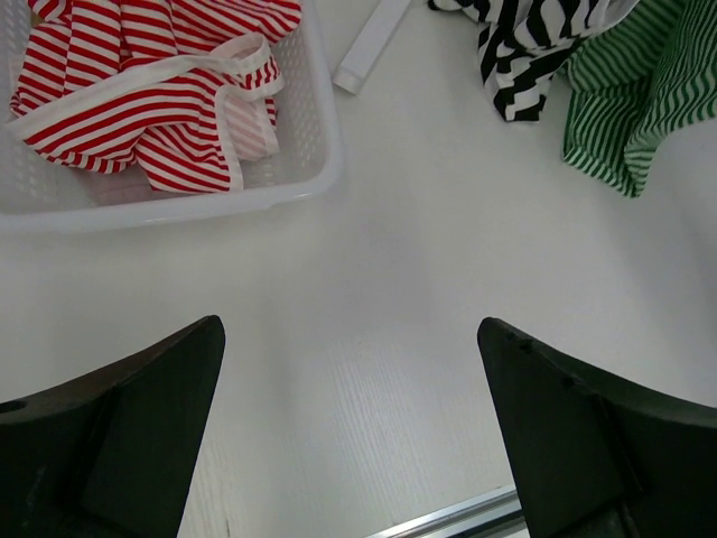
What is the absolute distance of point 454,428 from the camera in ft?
1.338

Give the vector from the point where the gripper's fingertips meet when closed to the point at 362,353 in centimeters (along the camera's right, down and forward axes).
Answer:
(0.4, 5.6, 25.9)

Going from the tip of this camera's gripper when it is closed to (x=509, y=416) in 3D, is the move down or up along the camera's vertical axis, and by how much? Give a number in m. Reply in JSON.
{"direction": "down", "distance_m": 0.021}

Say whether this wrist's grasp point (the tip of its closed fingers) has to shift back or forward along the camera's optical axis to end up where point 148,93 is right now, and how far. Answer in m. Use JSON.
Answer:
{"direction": "forward", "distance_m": 0.152}

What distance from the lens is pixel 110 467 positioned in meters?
0.081

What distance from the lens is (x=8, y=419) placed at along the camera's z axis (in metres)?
0.063

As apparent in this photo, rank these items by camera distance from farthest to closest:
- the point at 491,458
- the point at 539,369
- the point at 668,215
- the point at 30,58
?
the point at 668,215 > the point at 491,458 > the point at 30,58 > the point at 539,369

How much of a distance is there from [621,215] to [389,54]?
1.069 ft

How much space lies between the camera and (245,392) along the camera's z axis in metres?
0.381

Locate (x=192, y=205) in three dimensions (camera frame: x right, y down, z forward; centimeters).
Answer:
(-11.8, -4.7, 30.5)

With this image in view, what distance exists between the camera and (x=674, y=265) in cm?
50.1

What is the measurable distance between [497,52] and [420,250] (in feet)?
0.749

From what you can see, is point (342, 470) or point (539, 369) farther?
point (342, 470)

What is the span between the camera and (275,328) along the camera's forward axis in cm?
39.9

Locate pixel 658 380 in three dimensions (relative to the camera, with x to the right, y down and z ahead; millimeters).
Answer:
(318, 115, 461)

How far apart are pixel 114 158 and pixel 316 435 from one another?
0.276 m

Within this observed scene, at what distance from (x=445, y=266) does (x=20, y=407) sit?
0.399 m

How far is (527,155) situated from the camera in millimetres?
498

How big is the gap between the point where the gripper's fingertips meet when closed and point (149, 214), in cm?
21.7

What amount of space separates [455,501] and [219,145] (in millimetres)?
374

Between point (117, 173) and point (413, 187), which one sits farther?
point (413, 187)

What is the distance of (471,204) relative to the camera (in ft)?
1.536

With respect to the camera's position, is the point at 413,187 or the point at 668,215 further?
the point at 668,215

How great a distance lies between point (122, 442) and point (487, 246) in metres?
0.421

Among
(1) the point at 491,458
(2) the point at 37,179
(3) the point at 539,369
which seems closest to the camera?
(3) the point at 539,369

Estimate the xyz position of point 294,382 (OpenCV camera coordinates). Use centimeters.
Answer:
(-5.9, 9.8, 39.0)

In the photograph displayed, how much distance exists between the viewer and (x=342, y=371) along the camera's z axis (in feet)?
1.315
